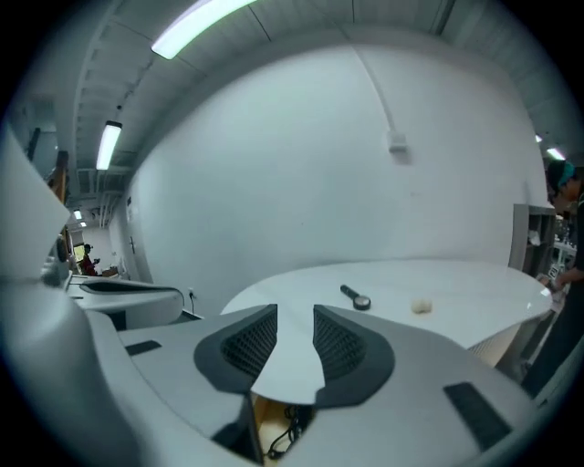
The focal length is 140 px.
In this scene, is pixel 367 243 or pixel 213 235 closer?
pixel 367 243

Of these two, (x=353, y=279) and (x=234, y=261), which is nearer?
(x=353, y=279)

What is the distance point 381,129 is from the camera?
1.671ft

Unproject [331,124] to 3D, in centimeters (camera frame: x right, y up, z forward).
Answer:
(19.9, 57.2, 58.6)

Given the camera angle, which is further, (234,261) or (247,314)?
(234,261)

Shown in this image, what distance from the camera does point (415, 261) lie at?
0.53 meters

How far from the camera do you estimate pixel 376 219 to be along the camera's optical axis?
23.41 inches

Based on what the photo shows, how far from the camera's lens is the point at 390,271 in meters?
0.49

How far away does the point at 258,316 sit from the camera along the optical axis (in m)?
0.08

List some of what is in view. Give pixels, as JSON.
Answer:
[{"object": "black cord", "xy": [285, 440]}, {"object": "drawer", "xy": [265, 421]}]

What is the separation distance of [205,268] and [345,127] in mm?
1397

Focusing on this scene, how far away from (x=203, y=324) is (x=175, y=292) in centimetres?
6.0

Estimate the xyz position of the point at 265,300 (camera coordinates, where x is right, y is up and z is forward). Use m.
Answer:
(-0.092, -0.215, 0.424)

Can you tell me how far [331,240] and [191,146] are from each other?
1394mm

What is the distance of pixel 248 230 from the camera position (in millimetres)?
839

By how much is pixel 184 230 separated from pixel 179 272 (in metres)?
0.56

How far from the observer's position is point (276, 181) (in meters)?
0.73

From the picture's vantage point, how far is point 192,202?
1.00 m
